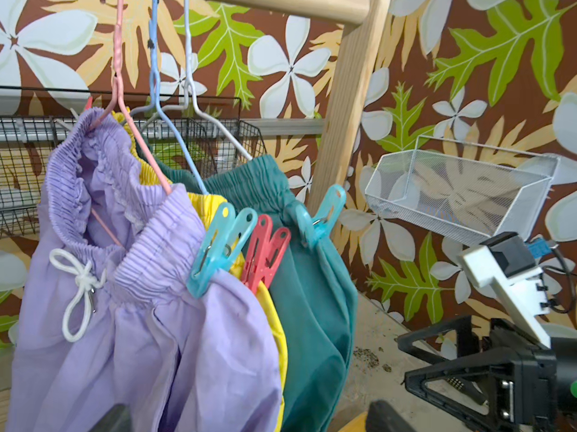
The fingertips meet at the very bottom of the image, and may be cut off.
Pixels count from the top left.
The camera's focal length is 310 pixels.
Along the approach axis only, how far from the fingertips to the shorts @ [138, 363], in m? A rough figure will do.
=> 0.10 metres
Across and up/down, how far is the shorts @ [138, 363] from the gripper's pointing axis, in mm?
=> left 84 millimetres; down 87 millimetres
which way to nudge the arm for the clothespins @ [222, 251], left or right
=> left
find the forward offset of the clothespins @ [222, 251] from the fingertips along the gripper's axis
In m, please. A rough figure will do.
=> 0.09 metres
